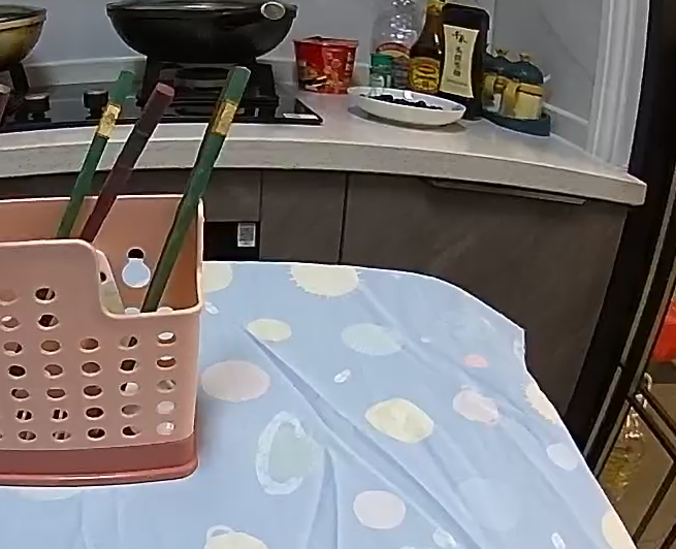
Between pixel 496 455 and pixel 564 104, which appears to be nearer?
pixel 496 455

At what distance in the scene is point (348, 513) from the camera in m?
0.331

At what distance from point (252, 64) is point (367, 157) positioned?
0.322 meters

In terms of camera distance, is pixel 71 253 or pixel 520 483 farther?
pixel 520 483

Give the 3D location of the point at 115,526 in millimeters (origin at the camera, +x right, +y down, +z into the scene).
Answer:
(-111, 128, 293)

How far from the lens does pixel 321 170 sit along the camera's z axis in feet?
2.882

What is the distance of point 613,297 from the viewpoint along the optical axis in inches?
43.10

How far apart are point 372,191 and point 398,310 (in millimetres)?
381

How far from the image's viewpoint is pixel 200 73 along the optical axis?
1.051m

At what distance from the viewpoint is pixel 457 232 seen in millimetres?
968

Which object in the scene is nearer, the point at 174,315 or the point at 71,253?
the point at 71,253

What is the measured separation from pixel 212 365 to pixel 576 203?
2.504 feet

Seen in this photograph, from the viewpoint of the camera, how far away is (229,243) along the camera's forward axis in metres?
0.891

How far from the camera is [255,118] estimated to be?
92.3 cm

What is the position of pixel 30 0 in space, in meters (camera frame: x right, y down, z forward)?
(-0.585, -0.612, 1.156)

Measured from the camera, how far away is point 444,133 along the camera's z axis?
102.5cm

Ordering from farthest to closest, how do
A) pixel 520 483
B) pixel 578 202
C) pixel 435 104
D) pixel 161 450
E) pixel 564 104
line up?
1. pixel 564 104
2. pixel 435 104
3. pixel 578 202
4. pixel 520 483
5. pixel 161 450

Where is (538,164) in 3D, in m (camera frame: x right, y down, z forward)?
(0.312, -0.175, 0.942)

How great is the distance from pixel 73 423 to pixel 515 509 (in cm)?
25.9

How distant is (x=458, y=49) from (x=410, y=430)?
3.060ft

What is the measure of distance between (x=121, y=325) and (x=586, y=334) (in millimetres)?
1017

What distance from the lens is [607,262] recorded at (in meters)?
1.066

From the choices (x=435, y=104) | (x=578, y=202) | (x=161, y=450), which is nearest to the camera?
(x=161, y=450)
